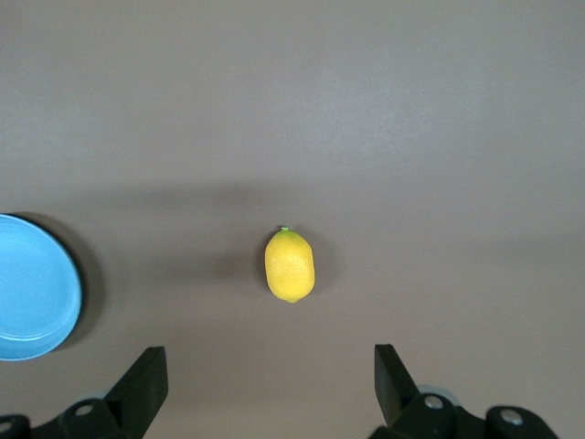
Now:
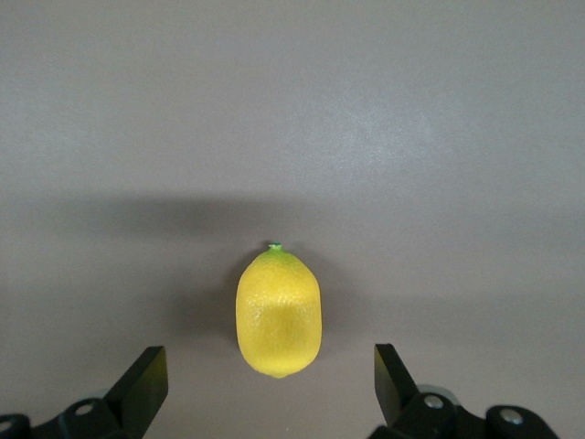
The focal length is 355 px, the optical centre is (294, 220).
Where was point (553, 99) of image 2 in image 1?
[444, 129]
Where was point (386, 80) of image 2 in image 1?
[344, 126]
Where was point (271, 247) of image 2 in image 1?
[282, 228]
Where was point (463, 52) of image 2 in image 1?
[389, 106]
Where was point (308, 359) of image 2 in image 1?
[309, 288]
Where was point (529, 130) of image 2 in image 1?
[432, 148]
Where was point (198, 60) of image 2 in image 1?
[234, 122]
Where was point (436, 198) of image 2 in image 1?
[379, 192]
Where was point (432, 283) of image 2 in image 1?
[381, 243]
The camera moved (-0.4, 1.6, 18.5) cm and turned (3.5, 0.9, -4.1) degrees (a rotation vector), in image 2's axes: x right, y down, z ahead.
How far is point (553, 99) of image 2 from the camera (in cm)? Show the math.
In image 1: (444, 129)
Lens distortion: small
Without the rotation = (444, 129) rotated by (-3.5, -0.9, 4.1) degrees = (441, 163)
Disparity in x = 441 - 553 = -112 px
Pixels from centre = 441 - 294 = 147 px
Depth = (focal length · move right - pixels from centre · move ahead) / disparity = (355 · (-0.4) - 147 · 18.5) / (-112) = (-142 - 2719.5) / (-112) = -2861.5 / (-112) = 25.5 cm
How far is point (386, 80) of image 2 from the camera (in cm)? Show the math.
In image 1: (344, 126)
Lens distortion: small
Without the rotation = (344, 126) rotated by (-3.5, -0.9, 4.1) degrees = (343, 153)
Disparity in y = 153 - 80 = 73 px
Pixels from centre = 153 - 220 = -67 px
Depth = (focal length · move down - pixels from centre · move ahead) / disparity = (355 · 1.6 - (-67) · 18.5) / 73 = (568 - (-1239.5)) / 73 = 1807.5 / 73 = 24.8 cm
